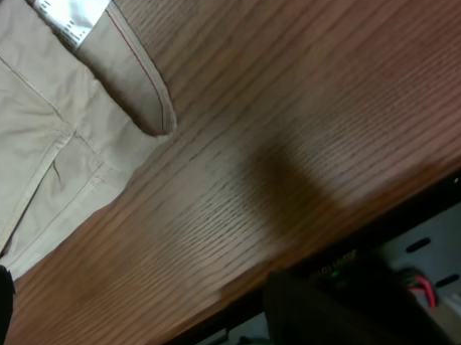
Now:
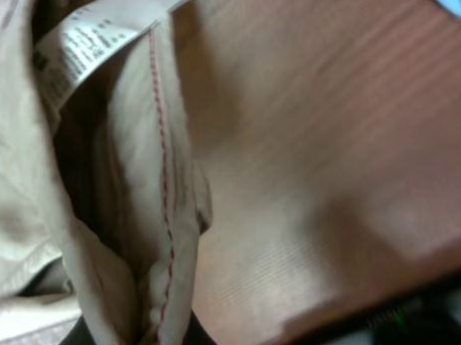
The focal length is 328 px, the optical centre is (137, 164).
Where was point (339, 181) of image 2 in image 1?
[268, 128]
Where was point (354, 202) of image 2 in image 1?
[286, 151]
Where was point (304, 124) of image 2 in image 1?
[221, 60]
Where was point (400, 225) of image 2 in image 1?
[335, 171]
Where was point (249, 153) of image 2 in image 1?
[158, 105]
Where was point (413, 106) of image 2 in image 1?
[347, 24]
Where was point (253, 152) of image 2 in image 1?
[163, 103]
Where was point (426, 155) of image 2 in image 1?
[362, 86]
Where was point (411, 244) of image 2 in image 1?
[346, 190]
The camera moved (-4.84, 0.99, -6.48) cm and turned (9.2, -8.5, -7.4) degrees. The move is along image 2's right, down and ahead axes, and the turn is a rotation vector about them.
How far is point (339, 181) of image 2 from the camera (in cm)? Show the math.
Same point in image 1: (268, 128)
Lens distortion: small
Corrected for the turn = (268, 128) rotated by (-9.2, 8.5, 7.4) degrees = (329, 202)
Shift in y = 202 − 181 = 21 px
Pixels from centre = 202 − 164 = 38 px
Depth = (focal length × move down − pixels from centre × move ahead) / shift = (328 × 0.99 − 38 × (-6.48)) / 21 = (324.72 − (-246.24)) / 21 = 570.96 / 21 = 27.2 cm
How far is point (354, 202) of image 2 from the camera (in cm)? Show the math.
Same point in image 1: (286, 151)
Lens distortion: small
Corrected for the turn = (286, 151) rotated by (-9.2, 8.5, 7.4) degrees = (349, 230)
Shift in y = 230 − 202 = 28 px
Pixels from centre = 230 − 164 = 66 px
Depth = (focal length × move down − pixels from centre × move ahead) / shift = (328 × 0.99 − 66 × (-6.48)) / 28 = (324.72 − (-427.68)) / 28 = 752.4 / 28 = 26.9 cm
